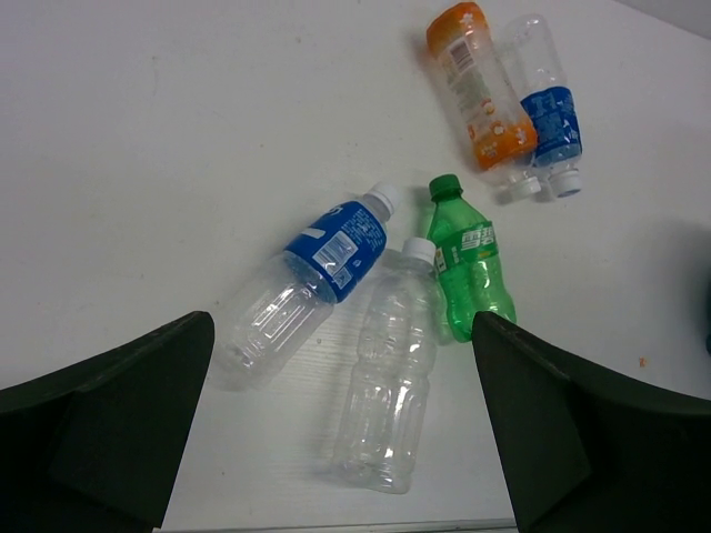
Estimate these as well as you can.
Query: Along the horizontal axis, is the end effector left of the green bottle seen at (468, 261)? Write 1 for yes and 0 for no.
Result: 1
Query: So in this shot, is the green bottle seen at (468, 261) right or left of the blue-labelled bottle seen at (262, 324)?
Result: right
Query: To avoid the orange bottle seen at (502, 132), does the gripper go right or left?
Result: left
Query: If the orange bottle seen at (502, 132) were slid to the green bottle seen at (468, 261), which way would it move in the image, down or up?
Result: down
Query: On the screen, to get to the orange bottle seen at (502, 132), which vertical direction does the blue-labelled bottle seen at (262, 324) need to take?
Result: up
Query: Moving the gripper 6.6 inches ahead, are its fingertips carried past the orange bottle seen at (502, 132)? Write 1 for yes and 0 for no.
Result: 0
